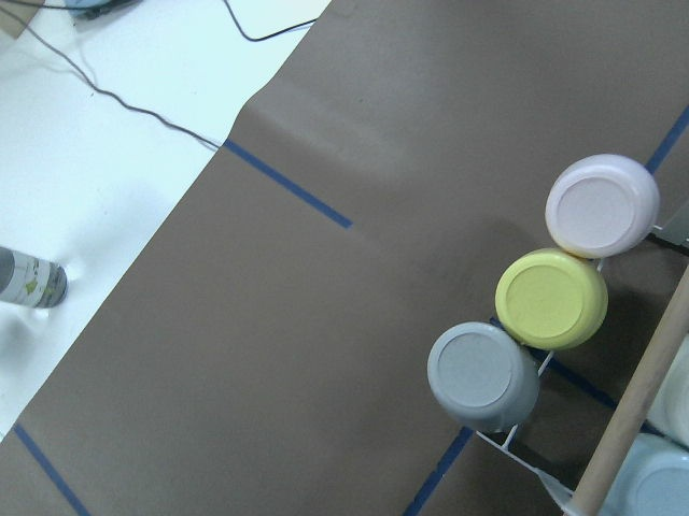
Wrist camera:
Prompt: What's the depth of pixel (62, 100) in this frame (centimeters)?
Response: 83.1 centimeters.

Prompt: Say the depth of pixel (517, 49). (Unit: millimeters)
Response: Approximately 522 millimeters.

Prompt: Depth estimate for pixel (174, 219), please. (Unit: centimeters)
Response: Close to 57.9 centimeters.

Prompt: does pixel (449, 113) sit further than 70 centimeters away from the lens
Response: nope

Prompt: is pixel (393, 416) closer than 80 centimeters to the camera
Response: yep

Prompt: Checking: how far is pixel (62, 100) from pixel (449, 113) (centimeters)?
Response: Around 66.5 centimeters, point to point.

